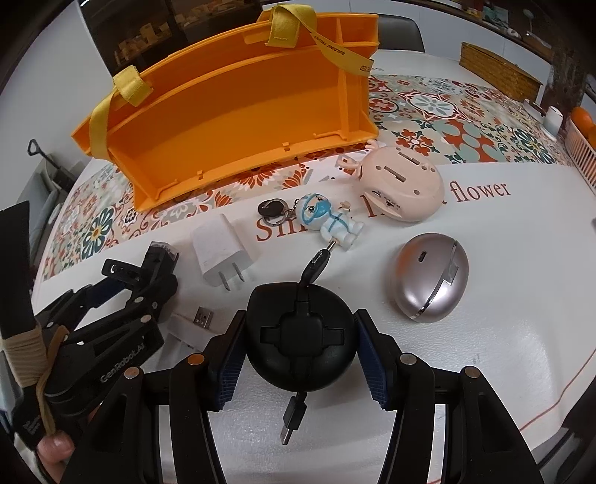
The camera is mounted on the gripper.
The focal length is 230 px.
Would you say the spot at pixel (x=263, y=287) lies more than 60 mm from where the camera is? yes
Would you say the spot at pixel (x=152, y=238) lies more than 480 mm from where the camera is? no
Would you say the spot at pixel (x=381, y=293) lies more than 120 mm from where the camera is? yes
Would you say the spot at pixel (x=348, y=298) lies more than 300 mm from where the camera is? no
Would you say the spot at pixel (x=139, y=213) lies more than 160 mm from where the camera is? yes
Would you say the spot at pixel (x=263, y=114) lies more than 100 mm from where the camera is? yes
